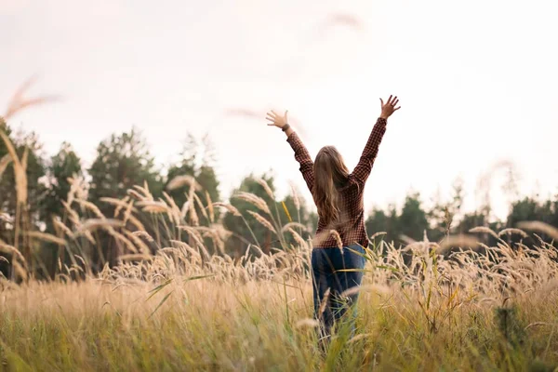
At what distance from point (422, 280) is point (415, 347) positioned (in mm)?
1375

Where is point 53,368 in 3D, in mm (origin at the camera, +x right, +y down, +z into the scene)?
(-1398, 1133, 2953)

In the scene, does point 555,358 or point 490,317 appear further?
point 490,317

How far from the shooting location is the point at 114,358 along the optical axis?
313 cm

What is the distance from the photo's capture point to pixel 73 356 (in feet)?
10.8

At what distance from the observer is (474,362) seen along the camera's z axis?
8.91 ft

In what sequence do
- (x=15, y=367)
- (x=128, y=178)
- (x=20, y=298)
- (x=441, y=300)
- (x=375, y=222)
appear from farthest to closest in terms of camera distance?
(x=375, y=222), (x=128, y=178), (x=20, y=298), (x=441, y=300), (x=15, y=367)

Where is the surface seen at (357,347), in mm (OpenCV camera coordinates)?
(531, 1091, 3221)

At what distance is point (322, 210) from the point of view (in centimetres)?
390

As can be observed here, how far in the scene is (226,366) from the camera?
8.59ft

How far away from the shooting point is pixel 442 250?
3.42 metres

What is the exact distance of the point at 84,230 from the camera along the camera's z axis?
3.98 m

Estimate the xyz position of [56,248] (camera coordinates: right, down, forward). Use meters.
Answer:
(-11.16, 3.15, 23.88)

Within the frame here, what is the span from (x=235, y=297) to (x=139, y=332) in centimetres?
88

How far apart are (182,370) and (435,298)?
2.09 meters

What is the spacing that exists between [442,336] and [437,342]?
131 mm

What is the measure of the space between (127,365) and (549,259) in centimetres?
471

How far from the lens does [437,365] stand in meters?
2.54

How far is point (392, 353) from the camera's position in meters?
2.98

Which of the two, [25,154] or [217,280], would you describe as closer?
[25,154]

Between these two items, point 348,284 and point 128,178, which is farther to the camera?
point 128,178

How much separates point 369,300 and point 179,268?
198cm

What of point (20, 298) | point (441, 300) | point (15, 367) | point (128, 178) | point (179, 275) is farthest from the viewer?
point (128, 178)
